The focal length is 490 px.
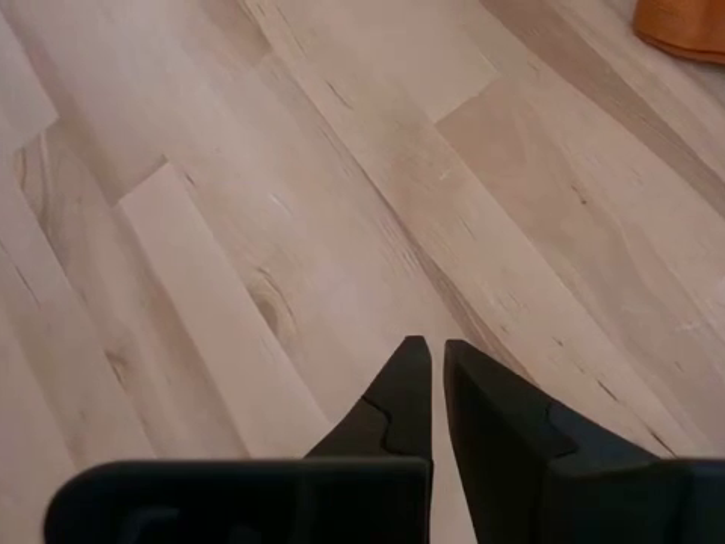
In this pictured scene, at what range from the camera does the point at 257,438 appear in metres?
0.266

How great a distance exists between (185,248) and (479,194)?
0.575 ft

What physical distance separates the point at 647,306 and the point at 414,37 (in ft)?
0.655

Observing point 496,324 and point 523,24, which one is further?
point 523,24

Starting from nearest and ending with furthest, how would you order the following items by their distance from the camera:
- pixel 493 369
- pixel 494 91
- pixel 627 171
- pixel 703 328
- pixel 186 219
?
pixel 493 369 → pixel 703 328 → pixel 627 171 → pixel 494 91 → pixel 186 219

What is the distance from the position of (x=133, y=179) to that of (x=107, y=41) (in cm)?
10.5

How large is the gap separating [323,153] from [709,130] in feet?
0.682

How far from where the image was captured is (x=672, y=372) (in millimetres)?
230

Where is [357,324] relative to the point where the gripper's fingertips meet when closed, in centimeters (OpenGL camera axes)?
(-1.7, -0.9, -15.8)

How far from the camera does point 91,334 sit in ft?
0.977

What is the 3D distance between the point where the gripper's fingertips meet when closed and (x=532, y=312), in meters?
0.158

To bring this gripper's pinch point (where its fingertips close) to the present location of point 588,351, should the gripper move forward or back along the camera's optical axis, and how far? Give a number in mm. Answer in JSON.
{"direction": "forward", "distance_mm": 132}

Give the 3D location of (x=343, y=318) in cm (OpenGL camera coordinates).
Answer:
(-1.0, -2.5, -26.8)

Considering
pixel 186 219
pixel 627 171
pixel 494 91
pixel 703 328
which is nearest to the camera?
pixel 703 328

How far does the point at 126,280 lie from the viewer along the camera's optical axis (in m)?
0.300

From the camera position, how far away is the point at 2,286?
0.318 meters

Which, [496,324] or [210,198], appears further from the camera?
[210,198]

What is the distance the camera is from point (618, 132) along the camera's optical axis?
0.257 m

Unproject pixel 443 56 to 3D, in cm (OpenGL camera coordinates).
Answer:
(4.8, 12.6, -28.5)

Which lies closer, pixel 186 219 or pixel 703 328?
pixel 703 328

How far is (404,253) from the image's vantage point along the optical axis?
268 millimetres

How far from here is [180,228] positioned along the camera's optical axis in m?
0.299

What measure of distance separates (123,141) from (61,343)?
13.3 centimetres

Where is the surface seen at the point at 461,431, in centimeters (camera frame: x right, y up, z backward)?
(1.8, -2.9, -8.7)

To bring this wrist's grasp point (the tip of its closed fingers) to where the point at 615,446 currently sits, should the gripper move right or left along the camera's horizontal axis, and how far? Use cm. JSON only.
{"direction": "right", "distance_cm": 1.9}

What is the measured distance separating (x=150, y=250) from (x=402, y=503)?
29.7cm

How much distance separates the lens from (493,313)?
0.830 ft
